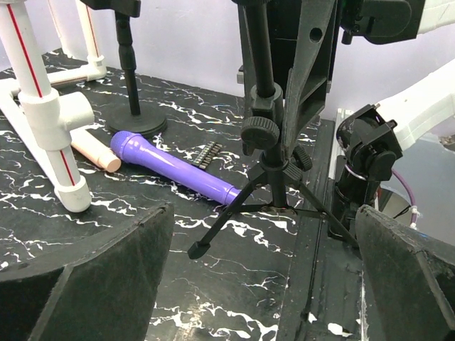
Question: To put the small dark toothed strip at pixel (210, 147) where the small black tripod at pixel (281, 167) is, should it go right or left in the photo?
Answer: right

Question: Would the gripper's fingertips be short of the small dark toothed strip at pixel (210, 147) after a 70 cm push forward?
Answer: no

Question: The purple microphone at pixel (133, 148) stays where it is. Does the small dark toothed strip at pixel (210, 147) need to be moved left or right to reach it?
Answer: left

Question: Relative to where the small dark toothed strip at pixel (210, 147) is, is the small black tripod at pixel (281, 167) farther from the lens or closer to it?
Answer: closer

Question: Seen from the camera, does the small black tripod at pixel (281, 167) have to move closer or farther to get over to the purple microphone at pixel (133, 148)?
Answer: farther

